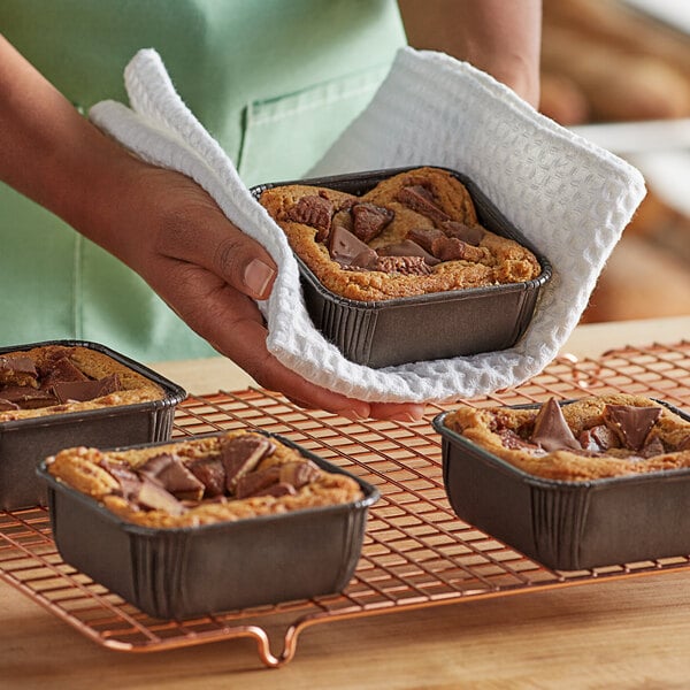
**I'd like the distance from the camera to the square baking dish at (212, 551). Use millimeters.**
About 829 millimeters.

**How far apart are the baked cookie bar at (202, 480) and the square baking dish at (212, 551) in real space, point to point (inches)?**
Somewhere around 1.9 inches.

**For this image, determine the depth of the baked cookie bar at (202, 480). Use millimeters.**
It's roughly 869 millimeters from the lens.

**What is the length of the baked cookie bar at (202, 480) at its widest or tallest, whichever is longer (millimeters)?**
Roughly 126 millimeters at its longest.

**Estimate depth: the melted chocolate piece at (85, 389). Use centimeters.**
I'd say 97.7 centimeters.

